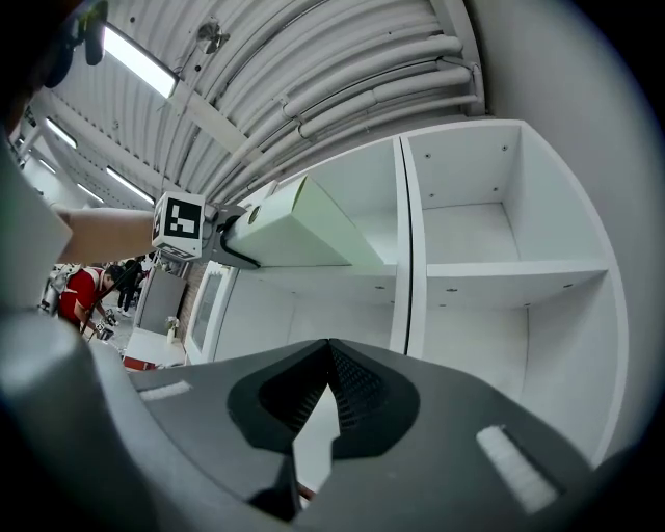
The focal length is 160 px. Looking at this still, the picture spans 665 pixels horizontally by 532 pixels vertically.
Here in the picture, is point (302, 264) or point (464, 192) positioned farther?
point (464, 192)

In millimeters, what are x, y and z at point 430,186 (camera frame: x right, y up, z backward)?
(262, 209, -353)

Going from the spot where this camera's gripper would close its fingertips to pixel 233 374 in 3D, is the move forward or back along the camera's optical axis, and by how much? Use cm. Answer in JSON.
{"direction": "back", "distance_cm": 5.3}

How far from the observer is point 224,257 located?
0.800 feet

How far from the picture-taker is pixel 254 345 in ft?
1.309

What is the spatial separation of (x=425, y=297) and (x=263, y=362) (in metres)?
0.154

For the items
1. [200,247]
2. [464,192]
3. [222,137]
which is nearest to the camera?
[200,247]

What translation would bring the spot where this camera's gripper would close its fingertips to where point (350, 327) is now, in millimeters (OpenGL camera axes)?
(58, -121, -305)

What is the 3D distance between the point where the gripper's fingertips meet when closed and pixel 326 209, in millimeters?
128

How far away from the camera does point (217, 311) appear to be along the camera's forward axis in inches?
13.13

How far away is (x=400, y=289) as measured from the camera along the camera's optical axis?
164 mm

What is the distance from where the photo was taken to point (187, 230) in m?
0.172

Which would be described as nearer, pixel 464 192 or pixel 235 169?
pixel 464 192

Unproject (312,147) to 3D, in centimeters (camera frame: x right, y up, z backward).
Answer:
(-13.5, 79.4, -90.8)

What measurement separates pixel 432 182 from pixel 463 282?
322mm

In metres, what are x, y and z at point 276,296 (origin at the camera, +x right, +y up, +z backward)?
(-0.176, -0.102, -0.477)

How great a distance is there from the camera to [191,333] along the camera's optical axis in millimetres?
418

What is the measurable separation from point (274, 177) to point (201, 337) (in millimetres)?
1600

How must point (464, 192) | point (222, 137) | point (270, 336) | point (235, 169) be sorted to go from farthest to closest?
point (235, 169) → point (222, 137) → point (270, 336) → point (464, 192)

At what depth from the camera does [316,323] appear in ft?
1.548

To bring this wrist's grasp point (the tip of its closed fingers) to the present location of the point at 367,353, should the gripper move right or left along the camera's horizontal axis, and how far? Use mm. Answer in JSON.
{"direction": "right", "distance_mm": 27}

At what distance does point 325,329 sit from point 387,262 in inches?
10.54

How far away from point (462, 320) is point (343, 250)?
32.2cm

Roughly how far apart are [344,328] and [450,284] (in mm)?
320

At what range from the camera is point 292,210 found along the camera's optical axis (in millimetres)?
137

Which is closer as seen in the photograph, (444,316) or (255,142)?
(444,316)

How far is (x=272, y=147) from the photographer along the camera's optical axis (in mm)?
934
